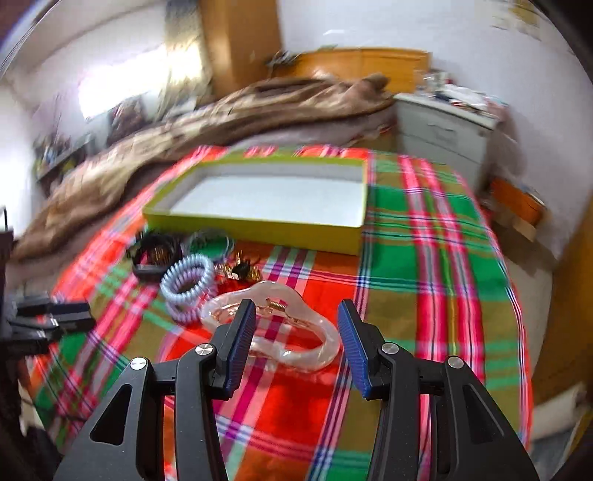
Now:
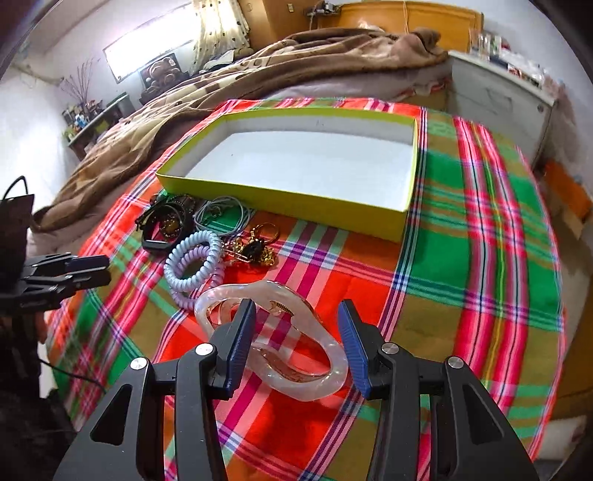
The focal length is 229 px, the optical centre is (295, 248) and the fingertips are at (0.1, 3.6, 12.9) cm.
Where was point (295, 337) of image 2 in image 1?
[286, 332]
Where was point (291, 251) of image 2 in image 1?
[272, 269]
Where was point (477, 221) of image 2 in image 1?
[421, 232]
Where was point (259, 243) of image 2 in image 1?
[245, 263]
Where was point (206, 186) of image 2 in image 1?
[193, 219]
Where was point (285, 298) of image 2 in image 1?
[281, 292]
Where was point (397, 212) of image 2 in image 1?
[355, 229]
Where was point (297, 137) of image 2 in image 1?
[265, 181]
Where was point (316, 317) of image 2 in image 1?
[307, 304]
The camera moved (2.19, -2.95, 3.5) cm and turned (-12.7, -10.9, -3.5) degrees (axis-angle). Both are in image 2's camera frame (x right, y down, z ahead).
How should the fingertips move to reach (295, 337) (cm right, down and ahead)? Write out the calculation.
In image 1: (286, 332)
Lens distortion: small
With the camera's turn undone = (286, 332) rotated by (12.7, 10.9, 3.5) degrees = (326, 279)
Shift in y = 279 - 337 = -58 px
Pixels from centre = 279 - 248 = 31 px
Depth = (focal length * move down - pixels from centre * move ahead) / shift = (229 * (-2.95) - 31 * 3.5) / (-58) = (-675.55 - 108.5) / (-58) = -784.05 / (-58) = 13.5 cm
Right of the camera ~ 0.0 cm
Down from the camera ~ 5.6 cm
From the fingertips = (right, down, depth) - fingertips = (0.0, 5.6, 13.5) - (0.1, 3.6, 12.9) = (-0.1, 2.0, 0.6) cm
Between the fingers? no
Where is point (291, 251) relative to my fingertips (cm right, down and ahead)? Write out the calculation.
In image 1: (272, 269)
Lens distortion: small
With the camera's turn undone = (272, 269) rotated by (12.7, 10.9, 3.5) degrees = (316, 218)
Shift in y = 218 - 251 = -33 px
Pixels from centre = 218 - 248 = -30 px
Depth = (focal length * move down - pixels from centre * move ahead) / shift = (229 * (-2.95) - (-30) * 3.5) / (-33) = (-675.55 - (-105)) / (-33) = -570.55 / (-33) = 17.3 cm
Right of the camera = (x - centre x) * depth / focal length = (291 - 295) * 17.3 / 229 = -0.3 cm
Down from the camera = (y - centre y) * depth / focal length = (251 - 248) * 17.3 / 229 = 0.2 cm
From the fingertips = (right, down, depth) - fingertips = (-0.3, 0.2, 17.3) - (0.1, 3.6, 12.9) = (-0.4, -3.4, 4.4) cm
Between the fingers? no
